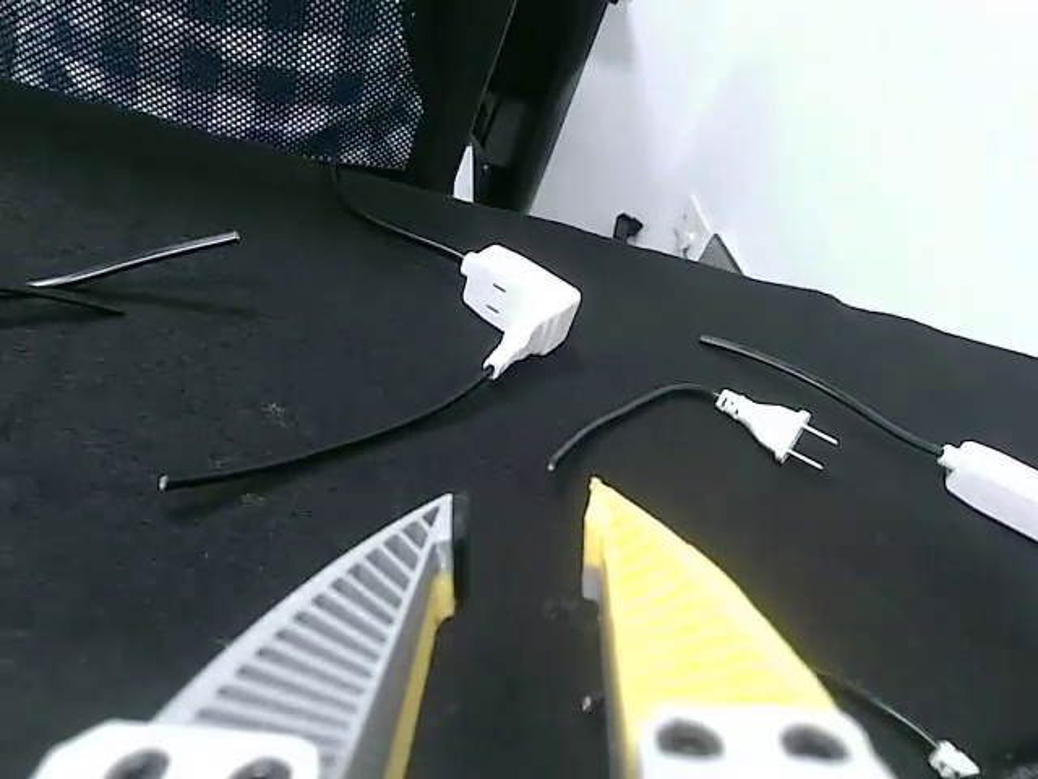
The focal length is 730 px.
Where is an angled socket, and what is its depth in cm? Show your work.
Position in the image: (519, 301)
Opposite edges: (505, 247), (540, 355)
Size in the image = sqrt((540 - 505)^2 + (355 - 247)^2) = 114 px
Physical size ≈ 5.2 cm
Depth = focal length * physical size / size in the image = 730 * 5.2 / 114 = 33.3 cm
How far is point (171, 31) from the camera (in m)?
0.40
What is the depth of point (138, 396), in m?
0.23
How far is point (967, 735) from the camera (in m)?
0.24
